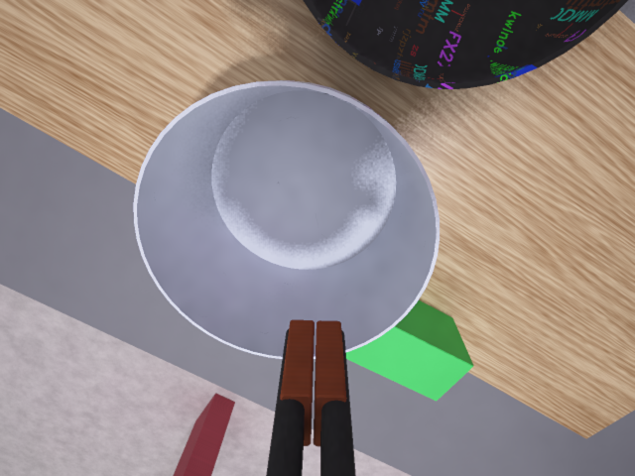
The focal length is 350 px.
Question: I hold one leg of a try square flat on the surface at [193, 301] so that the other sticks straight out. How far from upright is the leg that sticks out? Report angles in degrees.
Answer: 89 degrees.

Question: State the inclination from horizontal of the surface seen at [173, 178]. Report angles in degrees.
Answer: 86 degrees.

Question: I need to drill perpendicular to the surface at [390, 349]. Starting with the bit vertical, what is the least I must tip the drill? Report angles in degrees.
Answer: 0 degrees.

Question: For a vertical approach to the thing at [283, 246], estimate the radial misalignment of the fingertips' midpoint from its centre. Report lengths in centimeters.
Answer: 3 cm.

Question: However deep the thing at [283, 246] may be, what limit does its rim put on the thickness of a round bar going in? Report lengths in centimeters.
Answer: 13 cm.

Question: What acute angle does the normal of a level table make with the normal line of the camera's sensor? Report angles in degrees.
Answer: 26 degrees.

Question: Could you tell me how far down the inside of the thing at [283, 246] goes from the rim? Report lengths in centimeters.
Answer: 8 cm.

